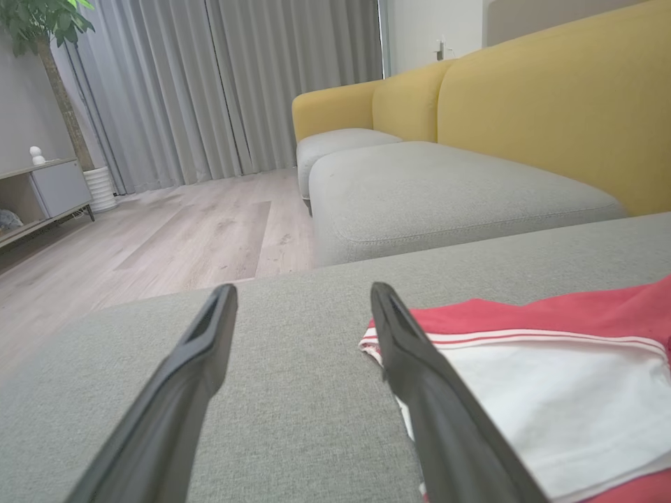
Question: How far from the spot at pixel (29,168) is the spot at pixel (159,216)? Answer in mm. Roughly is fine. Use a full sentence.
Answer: The actual distance between the spot at pixel (159,216) and the spot at pixel (29,168) is close to 815 millimeters.

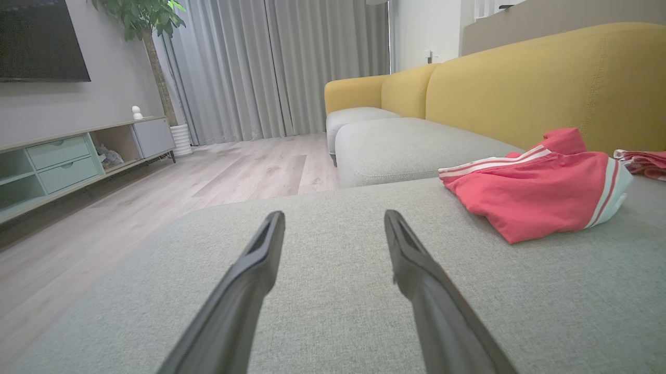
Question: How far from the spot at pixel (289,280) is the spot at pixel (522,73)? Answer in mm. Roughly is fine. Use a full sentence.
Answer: The actual distance between the spot at pixel (522,73) and the spot at pixel (289,280) is close to 984 millimeters.

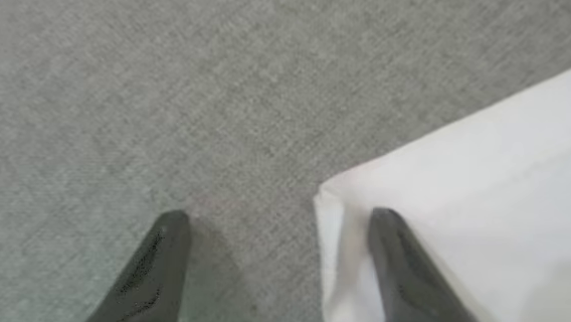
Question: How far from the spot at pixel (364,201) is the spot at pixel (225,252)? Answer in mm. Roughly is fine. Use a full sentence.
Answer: The actual distance between the spot at pixel (225,252) and the spot at pixel (364,201) is close to 32 millimeters.

